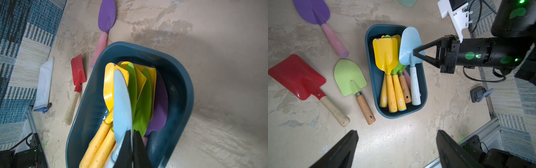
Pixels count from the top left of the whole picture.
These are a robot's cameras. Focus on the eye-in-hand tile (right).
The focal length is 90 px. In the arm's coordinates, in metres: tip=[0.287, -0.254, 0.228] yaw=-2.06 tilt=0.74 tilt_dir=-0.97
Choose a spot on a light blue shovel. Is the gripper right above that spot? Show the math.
Light blue shovel: pixel (409, 42)
Spot straight below the gripper: (372, 112)
Error right in the picture ≈ 0.080 m
Error up in the picture ≈ 0.173 m
Picture right, in the arm's axes = (cos(yaw), sin(yaw)) = (cos(-2.06), sin(-2.06)) = (-0.470, -0.883)
Picture up, in the arm's axes = (-sin(yaw), cos(yaw)) = (0.883, -0.470)
Move = error right · picture right + error up · picture up = 0.080 · (-0.470, -0.883) + 0.173 · (0.883, -0.470) = (0.115, -0.152) m
New position = tip + move = (0.287, -0.254) + (0.115, -0.152) = (0.402, -0.406) m
Distance to move = √(0.115² + (-0.152)²) = 0.191 m
Lined up (within 0.02 m)? 0.191 ≥ 0.02, so no
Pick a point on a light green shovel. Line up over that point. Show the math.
Light green shovel: pixel (350, 77)
Spot straight below the gripper: (372, 112)
Error right in the picture ≈ -0.063 m
Error up in the picture ≈ 0.092 m
Picture right, in the arm's axes = (cos(yaw), sin(yaw)) = (cos(-2.06), sin(-2.06)) = (-0.470, -0.883)
Picture up, in the arm's axes = (-sin(yaw), cos(yaw)) = (0.883, -0.470)
Move = error right · picture right + error up · picture up = -0.063 · (-0.470, -0.883) + 0.092 · (0.883, -0.470) = (0.111, 0.012) m
New position = tip + move = (0.287, -0.254) + (0.111, 0.012) = (0.398, -0.242) m
Distance to move = √(0.111² + 0.012²) = 0.112 m
Lined up before moving (within 0.02 m)? 0.112 ≥ 0.02, so no
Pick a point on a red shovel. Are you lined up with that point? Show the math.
Red shovel: pixel (297, 75)
Spot straight below the gripper: (372, 112)
Error right in the picture ≈ -0.174 m
Error up in the picture ≈ 0.084 m
Picture right, in the arm's axes = (cos(yaw), sin(yaw)) = (cos(-2.06), sin(-2.06)) = (-0.470, -0.883)
Picture up, in the arm's axes = (-sin(yaw), cos(yaw)) = (0.883, -0.470)
Move = error right · picture right + error up · picture up = -0.174 · (-0.470, -0.883) + 0.084 · (0.883, -0.470) = (0.156, 0.114) m
New position = tip + move = (0.287, -0.254) + (0.156, 0.114) = (0.443, -0.140) m
Distance to move = √(0.156² + 0.114²) = 0.193 m
Lined up (within 0.02 m)? 0.193 ≥ 0.02, so no
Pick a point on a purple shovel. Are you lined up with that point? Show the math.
Purple shovel: pixel (311, 10)
Spot straight below the gripper: (372, 112)
Error right in the picture ≈ -0.167 m
Error up in the picture ≈ 0.252 m
Picture right, in the arm's axes = (cos(yaw), sin(yaw)) = (cos(-2.06), sin(-2.06)) = (-0.470, -0.883)
Picture up, in the arm's axes = (-sin(yaw), cos(yaw)) = (0.883, -0.470)
Move = error right · picture right + error up · picture up = -0.167 · (-0.470, -0.883) + 0.252 · (0.883, -0.470) = (0.301, 0.029) m
New position = tip + move = (0.287, -0.254) + (0.301, 0.029) = (0.588, -0.225) m
Distance to move = √(0.301² + 0.029²) = 0.302 m
Lined up (within 0.02 m)? 0.302 ≥ 0.02, so no
